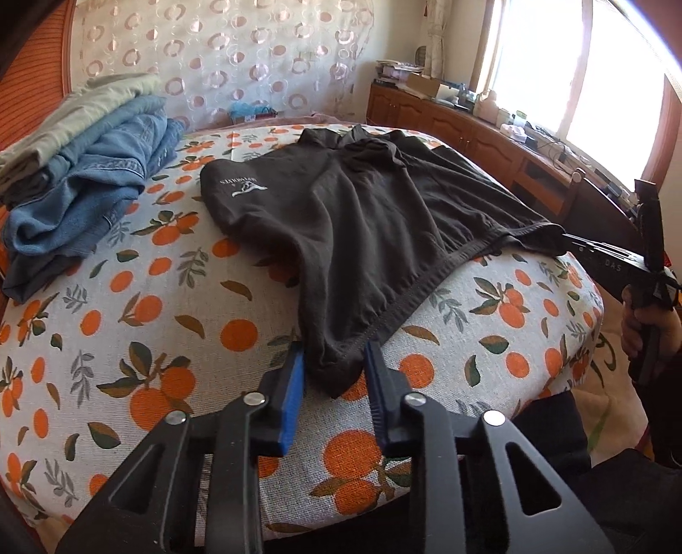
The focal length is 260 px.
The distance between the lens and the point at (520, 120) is 1094 mm.
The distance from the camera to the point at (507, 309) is 173 mm.
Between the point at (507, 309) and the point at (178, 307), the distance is 233 mm.
